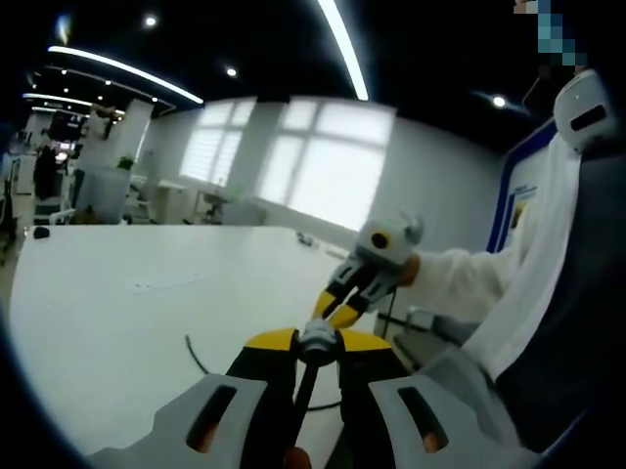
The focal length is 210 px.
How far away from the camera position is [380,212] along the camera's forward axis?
7.845 feet

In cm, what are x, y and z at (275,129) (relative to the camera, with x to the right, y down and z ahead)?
(-61.6, -159.7, 276.9)

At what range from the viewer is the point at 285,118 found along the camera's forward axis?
2.72m

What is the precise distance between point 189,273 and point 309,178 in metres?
2.24

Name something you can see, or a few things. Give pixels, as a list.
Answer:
- small grey cable gland (318, 339)

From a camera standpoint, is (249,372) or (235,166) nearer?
(249,372)

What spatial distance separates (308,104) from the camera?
8.526ft

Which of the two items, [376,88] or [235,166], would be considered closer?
[376,88]

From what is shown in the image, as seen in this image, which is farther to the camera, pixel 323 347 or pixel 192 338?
pixel 192 338

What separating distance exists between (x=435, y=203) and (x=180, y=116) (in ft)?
17.69

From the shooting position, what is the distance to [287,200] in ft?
9.01

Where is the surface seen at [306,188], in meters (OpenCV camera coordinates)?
(-0.130, -0.628, 2.658)

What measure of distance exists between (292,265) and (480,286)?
94.0 centimetres

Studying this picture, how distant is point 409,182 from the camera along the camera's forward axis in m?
2.26

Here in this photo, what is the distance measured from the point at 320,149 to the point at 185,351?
2.67m

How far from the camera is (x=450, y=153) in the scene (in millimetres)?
2064

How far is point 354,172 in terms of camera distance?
2.46 metres

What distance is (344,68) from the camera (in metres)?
1.99
